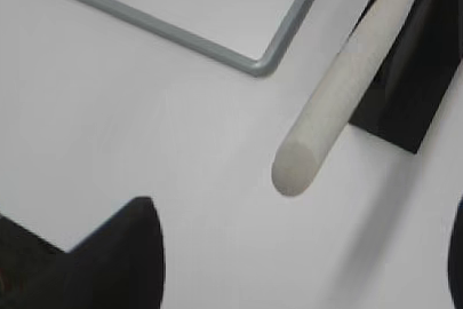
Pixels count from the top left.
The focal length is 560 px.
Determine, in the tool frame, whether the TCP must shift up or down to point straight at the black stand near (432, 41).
down
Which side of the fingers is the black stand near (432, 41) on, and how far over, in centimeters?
9.0 centimeters to the right
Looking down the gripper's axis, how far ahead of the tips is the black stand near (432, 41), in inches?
about 10.7 inches
